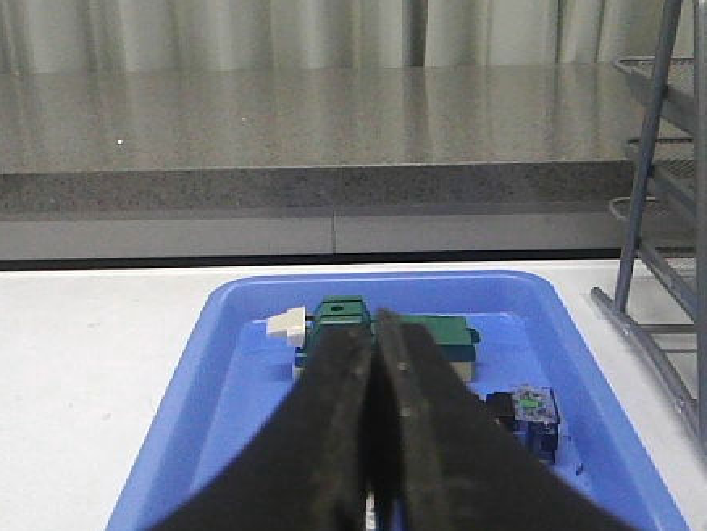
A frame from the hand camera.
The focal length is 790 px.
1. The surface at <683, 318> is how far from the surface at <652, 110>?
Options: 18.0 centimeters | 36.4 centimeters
18.0 centimeters
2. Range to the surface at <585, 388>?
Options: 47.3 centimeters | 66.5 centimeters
47.3 centimeters
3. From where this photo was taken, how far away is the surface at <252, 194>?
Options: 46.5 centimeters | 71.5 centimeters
71.5 centimeters
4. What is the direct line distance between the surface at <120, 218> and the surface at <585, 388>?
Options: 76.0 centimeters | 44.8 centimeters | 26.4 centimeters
44.8 centimeters
